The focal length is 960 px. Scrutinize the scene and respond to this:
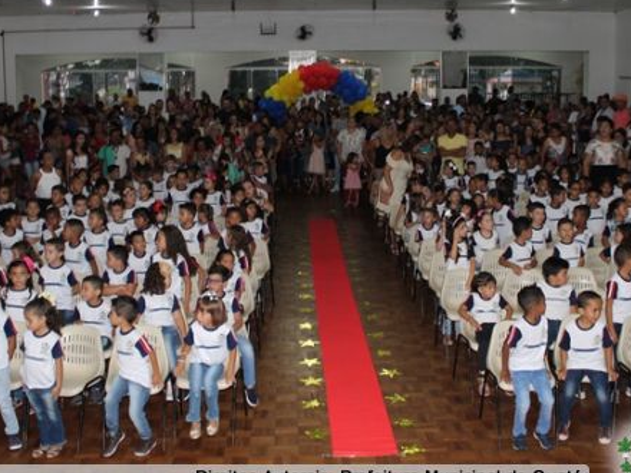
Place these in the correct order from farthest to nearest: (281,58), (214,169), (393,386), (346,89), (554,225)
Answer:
(281,58)
(346,89)
(214,169)
(554,225)
(393,386)

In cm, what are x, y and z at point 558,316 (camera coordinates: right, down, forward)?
(170, 55, 684)

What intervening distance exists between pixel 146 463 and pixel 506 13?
16.7 metres

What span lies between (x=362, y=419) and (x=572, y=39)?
1601 cm

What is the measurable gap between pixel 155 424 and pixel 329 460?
132 centimetres

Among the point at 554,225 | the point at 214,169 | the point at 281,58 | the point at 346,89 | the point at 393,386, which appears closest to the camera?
the point at 393,386

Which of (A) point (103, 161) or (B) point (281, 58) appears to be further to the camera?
(B) point (281, 58)

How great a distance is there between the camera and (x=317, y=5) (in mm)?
18624

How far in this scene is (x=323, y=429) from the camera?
6450 mm

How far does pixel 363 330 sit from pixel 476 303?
197 centimetres

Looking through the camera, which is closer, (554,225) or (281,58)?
(554,225)

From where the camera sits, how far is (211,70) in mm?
24342

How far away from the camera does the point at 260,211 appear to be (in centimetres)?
959

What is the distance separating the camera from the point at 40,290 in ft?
23.7

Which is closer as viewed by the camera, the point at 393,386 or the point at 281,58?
the point at 393,386

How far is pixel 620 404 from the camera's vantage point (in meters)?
7.01

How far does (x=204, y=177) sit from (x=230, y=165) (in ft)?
3.12

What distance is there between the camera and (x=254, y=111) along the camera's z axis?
56.3ft

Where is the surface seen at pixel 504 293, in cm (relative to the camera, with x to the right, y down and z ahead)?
(147, 44, 763)

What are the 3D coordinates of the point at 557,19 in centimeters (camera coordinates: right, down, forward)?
(515, -464, 2062)

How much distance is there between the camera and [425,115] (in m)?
16.1

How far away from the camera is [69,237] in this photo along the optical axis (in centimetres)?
778

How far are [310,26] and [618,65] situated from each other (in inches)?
261
